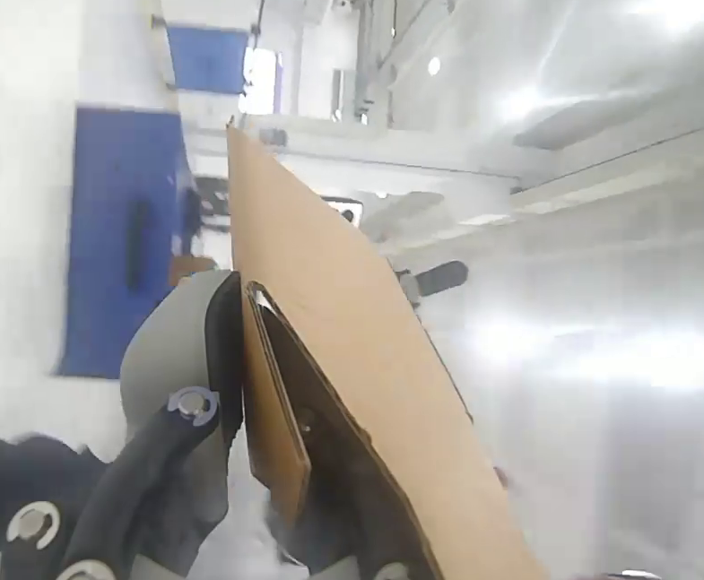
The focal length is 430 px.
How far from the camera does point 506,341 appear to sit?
22.406ft

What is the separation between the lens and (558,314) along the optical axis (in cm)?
633.2

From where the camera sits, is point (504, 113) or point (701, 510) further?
point (504, 113)

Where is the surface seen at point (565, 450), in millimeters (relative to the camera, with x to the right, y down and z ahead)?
(2679, 2046, 5986)

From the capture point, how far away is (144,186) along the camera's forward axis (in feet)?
1.93

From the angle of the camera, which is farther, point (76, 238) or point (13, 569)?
point (76, 238)

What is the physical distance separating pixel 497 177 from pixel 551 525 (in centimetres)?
479.4

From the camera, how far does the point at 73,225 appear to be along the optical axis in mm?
547

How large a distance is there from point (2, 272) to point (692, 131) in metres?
6.14

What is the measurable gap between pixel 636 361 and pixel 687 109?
2.69 m

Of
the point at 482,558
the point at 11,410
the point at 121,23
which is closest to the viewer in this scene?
the point at 482,558

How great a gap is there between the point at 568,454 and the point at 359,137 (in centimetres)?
498.0

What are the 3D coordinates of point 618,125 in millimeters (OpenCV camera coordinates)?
(3020, -1876, 5674)

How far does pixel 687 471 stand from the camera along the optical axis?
4971mm

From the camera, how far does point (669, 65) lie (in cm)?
479.0

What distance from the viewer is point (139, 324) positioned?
58.4 cm

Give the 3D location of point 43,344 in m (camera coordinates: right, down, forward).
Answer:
(-0.385, 0.068, 0.468)

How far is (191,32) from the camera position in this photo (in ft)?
14.06

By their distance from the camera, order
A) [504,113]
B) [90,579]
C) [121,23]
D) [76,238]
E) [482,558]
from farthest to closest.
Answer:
[504,113] > [121,23] > [76,238] > [482,558] > [90,579]

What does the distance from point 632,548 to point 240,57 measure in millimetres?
7028

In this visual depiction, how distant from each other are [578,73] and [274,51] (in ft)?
12.56

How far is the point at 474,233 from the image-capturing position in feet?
24.17

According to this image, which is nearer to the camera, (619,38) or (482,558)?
(482,558)
